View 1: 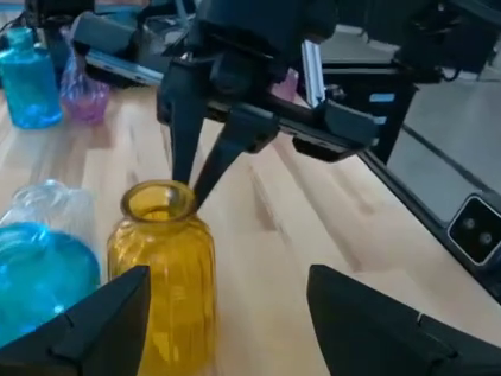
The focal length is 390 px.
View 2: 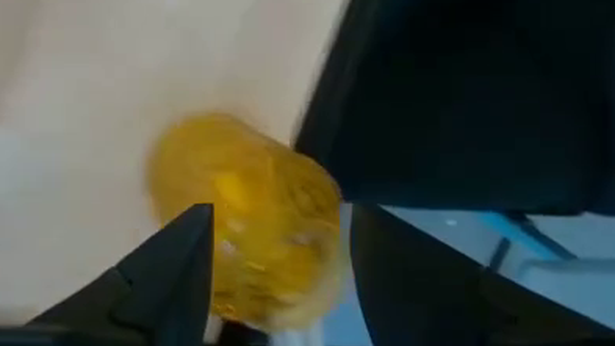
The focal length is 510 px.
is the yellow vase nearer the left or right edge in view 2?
left
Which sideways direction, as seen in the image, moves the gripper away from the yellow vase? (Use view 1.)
right
